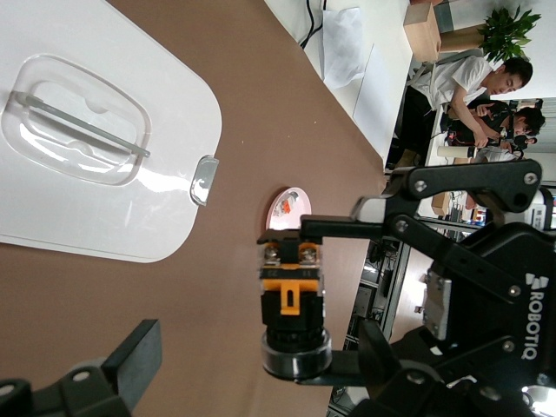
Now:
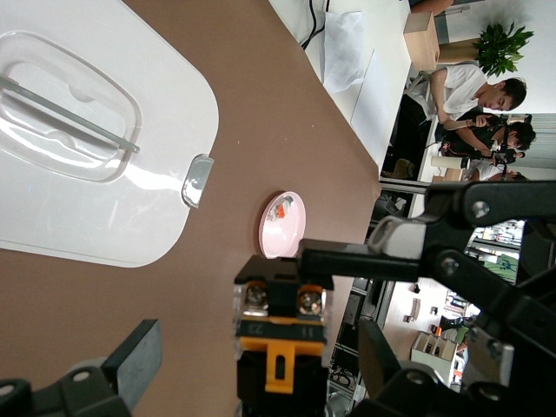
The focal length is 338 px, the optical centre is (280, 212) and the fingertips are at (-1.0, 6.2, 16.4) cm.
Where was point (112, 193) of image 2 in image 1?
[127, 194]
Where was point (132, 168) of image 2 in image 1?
[144, 171]
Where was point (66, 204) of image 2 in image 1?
[87, 206]
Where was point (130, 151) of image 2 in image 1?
[142, 156]
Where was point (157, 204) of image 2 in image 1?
[168, 203]
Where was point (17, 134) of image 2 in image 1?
[42, 145]
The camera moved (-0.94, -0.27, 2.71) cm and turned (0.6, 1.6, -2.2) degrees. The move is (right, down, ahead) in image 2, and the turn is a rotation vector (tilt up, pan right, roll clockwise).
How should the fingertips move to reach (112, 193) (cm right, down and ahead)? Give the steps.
In image 1: (127, 194)
Lens distortion: small
Corrected for the turn = (127, 194) rotated by (-0.6, -1.6, 2.2) degrees = (116, 191)
Disparity in x = 116 − 112 = 4 px, too small to triangulate
Estimated depth ≈ 32.5 cm
Right of the camera = (x − centre x) × depth ÷ focal length = (112 − 280) × 32.5 ÷ 338 = -16.2 cm
Down from the camera = (y − centre y) × depth ÷ focal length = (193 − 212) × 32.5 ÷ 338 = -1.8 cm
Offset = (right, down, depth) − fingertips = (-16.2, -1.8, 32.5) − (-1.0, 6.2, 16.4) = (-15.2, -8.0, 16.1) cm
Is that point where the fingertips would close? no
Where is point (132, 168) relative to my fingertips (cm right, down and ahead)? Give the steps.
In image 1: (144, 171)
Lens distortion: small
Corrected for the turn = (144, 171) rotated by (-0.6, -1.6, 2.2) degrees = (135, 169)
Disparity in x = 135 − 132 = 3 px, too small to triangulate
Estimated depth ≈ 33.8 cm
Right of the camera = (x − centre x) × depth ÷ focal length = (132 − 280) × 33.8 ÷ 338 = -14.8 cm
Down from the camera = (y − centre y) × depth ÷ focal length = (168 − 212) × 33.8 ÷ 338 = -4.4 cm
Offset = (right, down, depth) − fingertips = (-14.8, -4.4, 33.8) − (-1.0, 6.2, 16.4) = (-13.8, -10.6, 17.4) cm
Is that point where the fingertips would close? no
